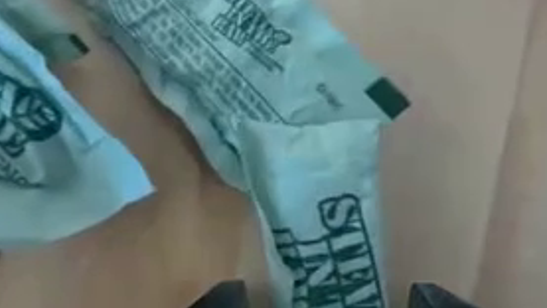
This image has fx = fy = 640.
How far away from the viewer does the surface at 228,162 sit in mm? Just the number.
103

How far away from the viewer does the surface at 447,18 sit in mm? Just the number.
121

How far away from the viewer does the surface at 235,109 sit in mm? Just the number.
101

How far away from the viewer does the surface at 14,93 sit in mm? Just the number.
91

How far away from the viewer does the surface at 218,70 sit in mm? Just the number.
100

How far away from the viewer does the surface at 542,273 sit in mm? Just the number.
118

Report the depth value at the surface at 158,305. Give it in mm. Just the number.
106

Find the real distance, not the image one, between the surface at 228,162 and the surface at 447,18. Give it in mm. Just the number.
51

